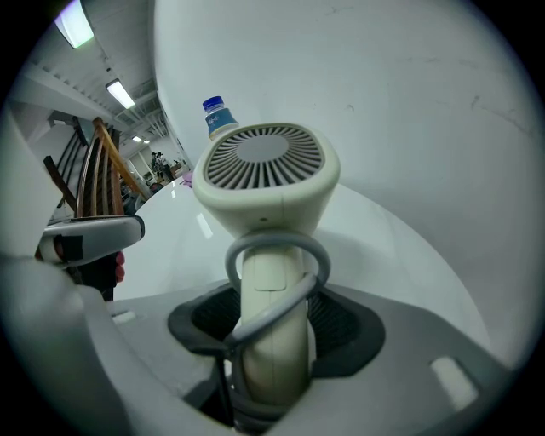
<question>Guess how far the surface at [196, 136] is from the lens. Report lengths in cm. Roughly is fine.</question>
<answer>92cm.</answer>
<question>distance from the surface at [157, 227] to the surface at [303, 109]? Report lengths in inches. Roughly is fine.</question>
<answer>18in.</answer>
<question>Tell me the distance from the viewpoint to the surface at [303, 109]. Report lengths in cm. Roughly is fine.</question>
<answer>19cm.</answer>
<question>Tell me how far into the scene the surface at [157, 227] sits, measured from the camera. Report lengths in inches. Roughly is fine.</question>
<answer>12in.</answer>
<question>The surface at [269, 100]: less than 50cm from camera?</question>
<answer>Yes.</answer>
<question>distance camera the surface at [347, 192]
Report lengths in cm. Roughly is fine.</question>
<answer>20cm.</answer>
